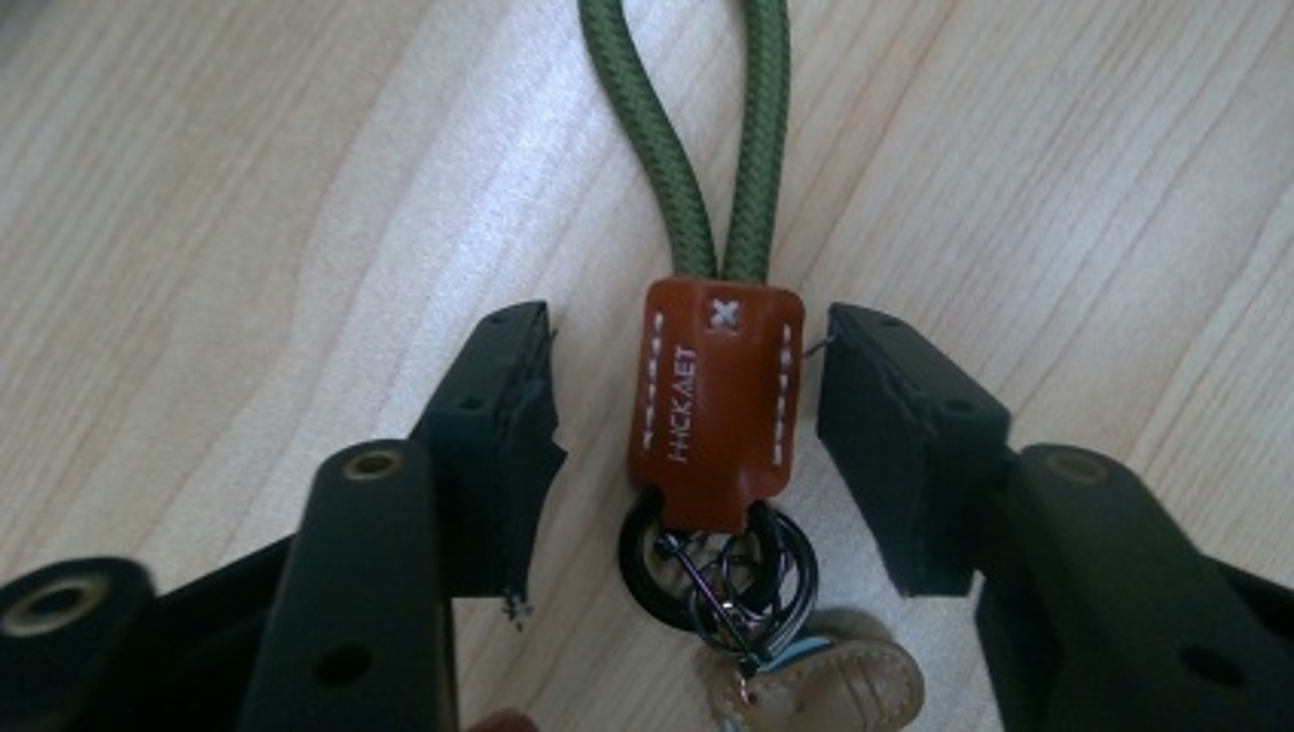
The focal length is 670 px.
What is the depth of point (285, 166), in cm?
10.9
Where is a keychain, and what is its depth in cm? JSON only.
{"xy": [721, 355], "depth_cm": 10.2}
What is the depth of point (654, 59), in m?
0.110
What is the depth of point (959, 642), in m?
0.119
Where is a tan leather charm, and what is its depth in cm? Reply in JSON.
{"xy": [712, 437], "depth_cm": 10.4}
